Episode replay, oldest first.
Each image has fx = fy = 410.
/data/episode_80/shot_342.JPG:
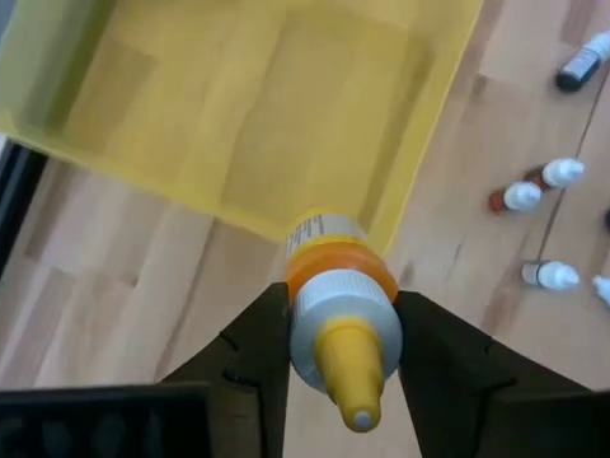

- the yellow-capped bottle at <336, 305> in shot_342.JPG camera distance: 4 inches
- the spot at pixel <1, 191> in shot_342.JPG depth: 11 inches
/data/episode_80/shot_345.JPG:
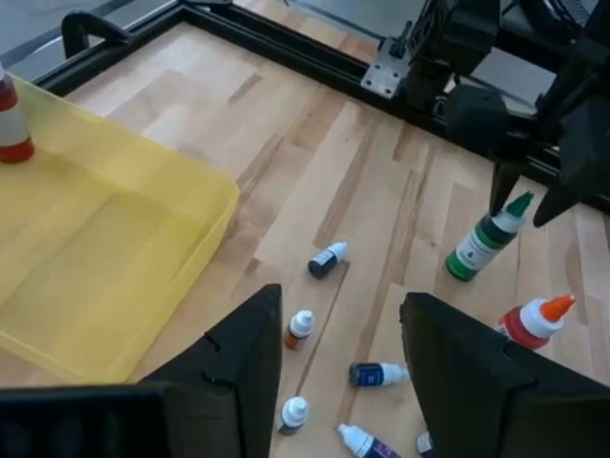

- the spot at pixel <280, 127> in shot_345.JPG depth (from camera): 20 inches
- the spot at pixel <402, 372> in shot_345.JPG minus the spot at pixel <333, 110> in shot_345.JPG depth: -9 inches
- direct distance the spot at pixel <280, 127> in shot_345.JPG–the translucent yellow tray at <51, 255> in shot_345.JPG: 11 inches
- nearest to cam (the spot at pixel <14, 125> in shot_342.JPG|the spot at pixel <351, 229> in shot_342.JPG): the spot at pixel <351, 229> in shot_342.JPG
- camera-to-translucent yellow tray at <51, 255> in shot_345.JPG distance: 13 inches
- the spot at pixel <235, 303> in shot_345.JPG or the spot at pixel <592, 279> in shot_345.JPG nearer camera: the spot at pixel <235, 303> in shot_345.JPG
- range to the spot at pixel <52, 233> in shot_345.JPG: 14 inches
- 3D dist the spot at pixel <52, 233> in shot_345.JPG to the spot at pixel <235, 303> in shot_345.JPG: 7 inches
